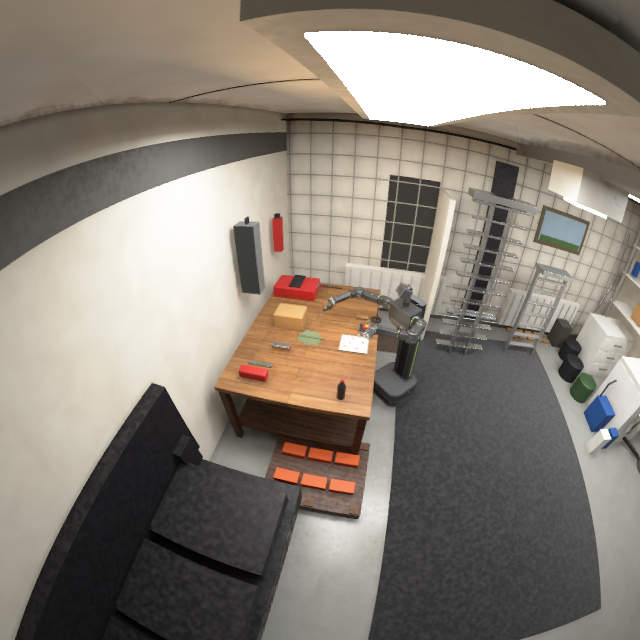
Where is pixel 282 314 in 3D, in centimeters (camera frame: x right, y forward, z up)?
(-37.1, 282.1, 5.4)

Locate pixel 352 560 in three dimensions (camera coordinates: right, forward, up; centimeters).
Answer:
(27.0, 178.1, -199.8)

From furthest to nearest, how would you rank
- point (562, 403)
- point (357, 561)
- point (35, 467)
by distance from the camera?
point (562, 403) → point (357, 561) → point (35, 467)

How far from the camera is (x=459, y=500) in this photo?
2134 mm

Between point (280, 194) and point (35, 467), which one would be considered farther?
point (280, 194)

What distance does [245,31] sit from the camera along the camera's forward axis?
463 millimetres

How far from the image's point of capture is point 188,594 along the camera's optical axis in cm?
103.1

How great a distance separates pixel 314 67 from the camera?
0.530m

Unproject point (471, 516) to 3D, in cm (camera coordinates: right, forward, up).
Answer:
(142.1, 197.9, -184.3)

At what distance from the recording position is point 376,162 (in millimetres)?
3356

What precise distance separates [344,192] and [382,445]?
3.234 metres

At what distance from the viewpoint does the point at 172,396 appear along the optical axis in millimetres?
1902

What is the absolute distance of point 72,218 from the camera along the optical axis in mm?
897

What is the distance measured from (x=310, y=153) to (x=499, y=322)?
397.4 cm

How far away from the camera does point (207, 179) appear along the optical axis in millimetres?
1932

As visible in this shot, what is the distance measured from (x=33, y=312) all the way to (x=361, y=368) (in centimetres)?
235.0

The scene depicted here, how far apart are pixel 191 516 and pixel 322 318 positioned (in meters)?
2.247

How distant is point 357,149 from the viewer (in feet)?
10.829

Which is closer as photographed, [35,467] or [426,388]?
[35,467]

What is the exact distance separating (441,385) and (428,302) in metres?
1.115

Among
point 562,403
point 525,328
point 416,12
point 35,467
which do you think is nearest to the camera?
point 416,12

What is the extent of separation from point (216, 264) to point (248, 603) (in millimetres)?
2543

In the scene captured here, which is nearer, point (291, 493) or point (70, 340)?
point (70, 340)
